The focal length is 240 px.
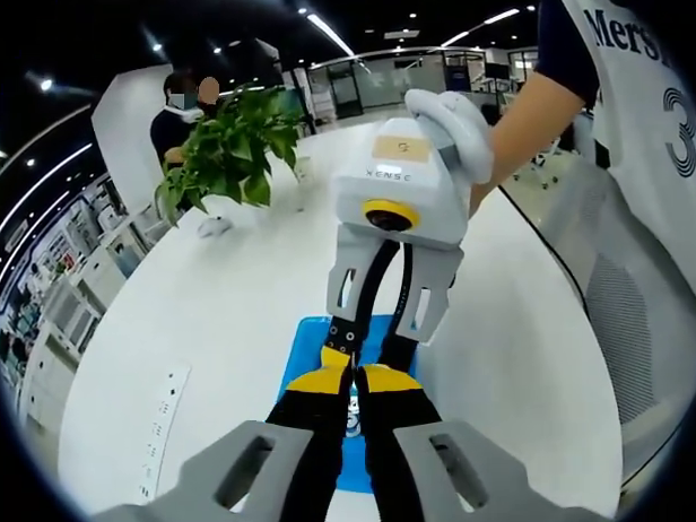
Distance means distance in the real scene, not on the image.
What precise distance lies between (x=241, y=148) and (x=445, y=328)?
452 millimetres

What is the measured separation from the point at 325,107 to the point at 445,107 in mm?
6637

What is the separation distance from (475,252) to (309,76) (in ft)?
21.814

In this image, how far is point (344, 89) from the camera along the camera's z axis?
5013mm

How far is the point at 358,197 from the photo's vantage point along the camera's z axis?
0.105 metres

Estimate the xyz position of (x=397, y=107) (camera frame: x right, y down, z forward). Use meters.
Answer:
(1.251, -3.938, 5.147)

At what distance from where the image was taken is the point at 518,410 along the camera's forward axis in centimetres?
15.7

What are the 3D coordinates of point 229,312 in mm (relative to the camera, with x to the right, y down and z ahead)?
(-201, 88, 365)

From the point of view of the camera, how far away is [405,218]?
10.6cm

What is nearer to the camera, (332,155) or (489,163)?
(489,163)

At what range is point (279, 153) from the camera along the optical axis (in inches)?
19.26

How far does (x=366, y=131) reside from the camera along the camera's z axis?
4.042 ft

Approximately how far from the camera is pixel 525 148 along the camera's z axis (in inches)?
5.93

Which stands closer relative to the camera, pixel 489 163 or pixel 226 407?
pixel 489 163

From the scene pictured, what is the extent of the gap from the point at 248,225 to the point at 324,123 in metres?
6.145

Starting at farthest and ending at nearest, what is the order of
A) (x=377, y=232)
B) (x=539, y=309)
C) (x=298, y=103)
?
(x=298, y=103) → (x=539, y=309) → (x=377, y=232)

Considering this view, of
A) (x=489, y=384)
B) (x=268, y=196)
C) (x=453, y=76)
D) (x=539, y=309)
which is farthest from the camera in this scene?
(x=453, y=76)

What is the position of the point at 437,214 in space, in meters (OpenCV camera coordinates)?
(0.040, -0.021, 0.101)

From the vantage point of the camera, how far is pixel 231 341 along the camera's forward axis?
31.6cm

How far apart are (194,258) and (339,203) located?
1.974 feet

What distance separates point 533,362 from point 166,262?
2.885 ft

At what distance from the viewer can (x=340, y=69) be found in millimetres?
4638

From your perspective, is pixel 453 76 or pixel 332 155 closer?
pixel 332 155
